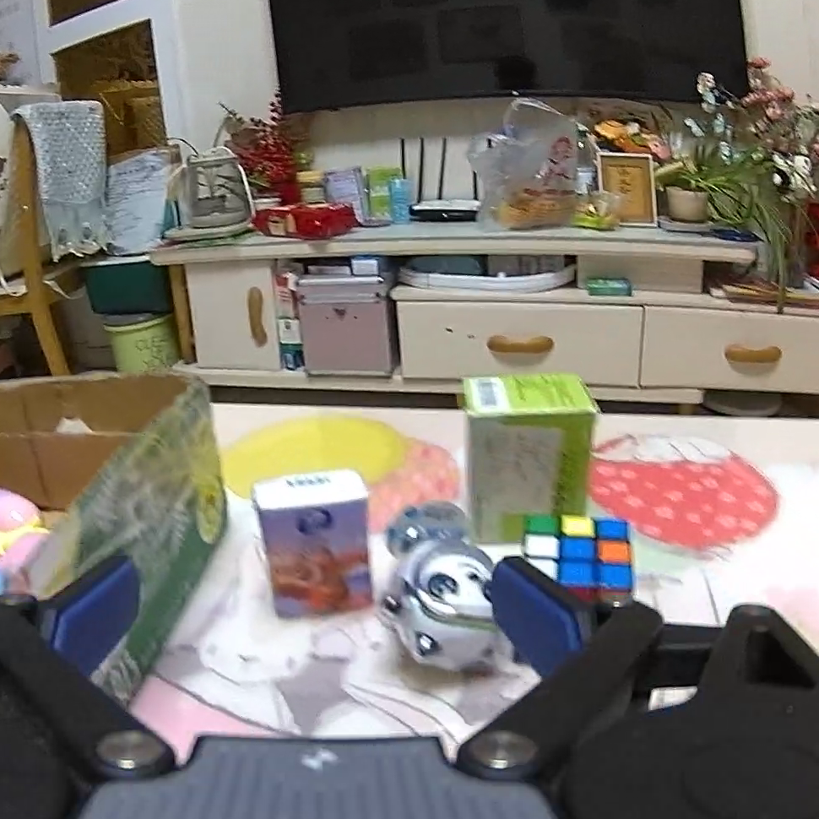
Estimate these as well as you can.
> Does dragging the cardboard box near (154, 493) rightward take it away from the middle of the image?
no
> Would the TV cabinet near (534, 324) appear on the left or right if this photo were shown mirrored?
left
